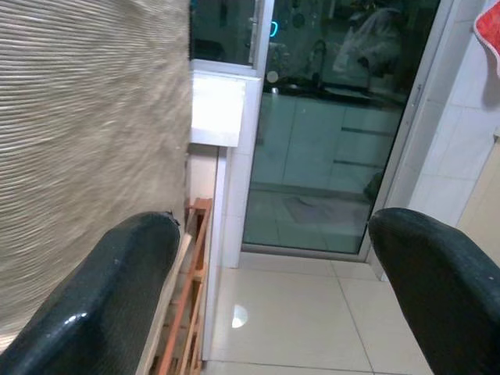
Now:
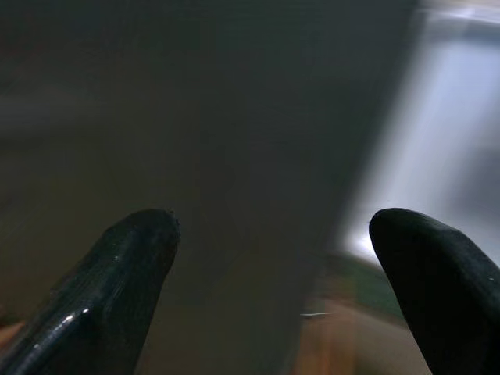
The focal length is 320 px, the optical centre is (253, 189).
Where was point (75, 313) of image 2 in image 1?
on the gripper
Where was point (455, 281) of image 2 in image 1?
on the gripper
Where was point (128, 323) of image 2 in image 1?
on the gripper
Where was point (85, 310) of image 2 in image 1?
on the gripper
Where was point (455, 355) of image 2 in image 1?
on the gripper
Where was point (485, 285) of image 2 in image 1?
on the gripper
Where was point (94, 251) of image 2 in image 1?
on the gripper
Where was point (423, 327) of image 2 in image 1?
on the gripper
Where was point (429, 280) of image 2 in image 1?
on the gripper
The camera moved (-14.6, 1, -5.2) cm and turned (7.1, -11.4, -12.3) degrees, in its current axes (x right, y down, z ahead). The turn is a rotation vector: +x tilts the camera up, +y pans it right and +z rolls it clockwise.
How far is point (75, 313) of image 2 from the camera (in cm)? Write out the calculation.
Match in image 1: it moves with the camera, so can't triangulate
Depth ≈ 5.5 cm
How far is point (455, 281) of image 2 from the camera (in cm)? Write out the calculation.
Match in image 1: it moves with the camera, so can't triangulate
Depth ≈ 6.3 cm
